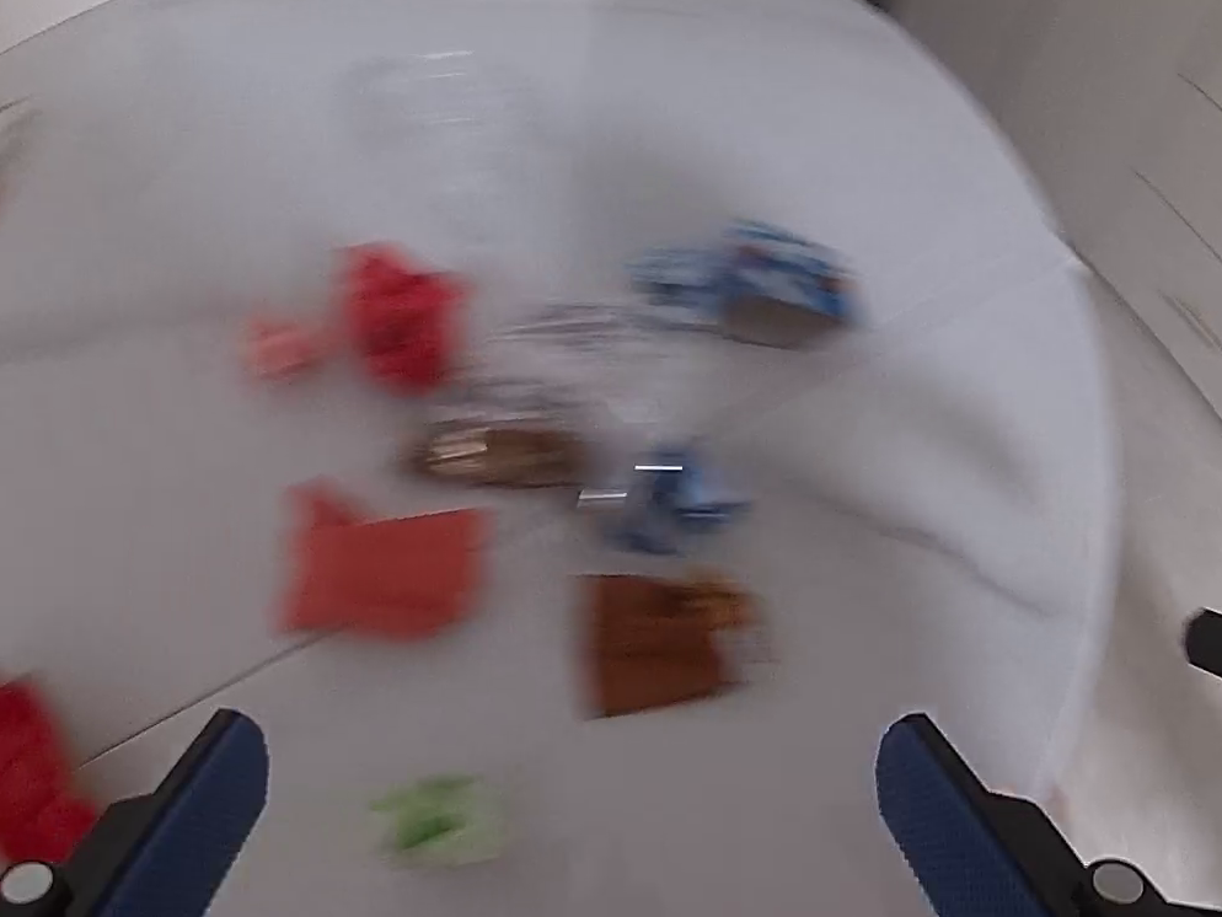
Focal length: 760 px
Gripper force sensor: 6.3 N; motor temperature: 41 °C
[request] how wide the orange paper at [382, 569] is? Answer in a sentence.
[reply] To grasp the orange paper at [382, 569], the gripper must open about 4.3 cm.
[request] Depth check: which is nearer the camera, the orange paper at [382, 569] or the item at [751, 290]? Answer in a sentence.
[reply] Comparing the orange paper at [382, 569] with the item at [751, 290], the nearer to the camera is the orange paper.
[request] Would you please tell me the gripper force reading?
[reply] The gripper force reading is 6.3 N.
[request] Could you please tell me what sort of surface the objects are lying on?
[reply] They are lying on a pale, whitish surface with a rounded edge.
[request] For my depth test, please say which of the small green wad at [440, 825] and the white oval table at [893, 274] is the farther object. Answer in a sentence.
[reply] Out of the small green wad at [440, 825] and the white oval table at [893, 274], the one further from the camera is the white oval table.
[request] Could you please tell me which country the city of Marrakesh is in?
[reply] Morocco
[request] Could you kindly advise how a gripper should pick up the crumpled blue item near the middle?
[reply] Pinch it gently from both sides
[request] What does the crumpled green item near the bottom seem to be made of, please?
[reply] Thin plastic or paper
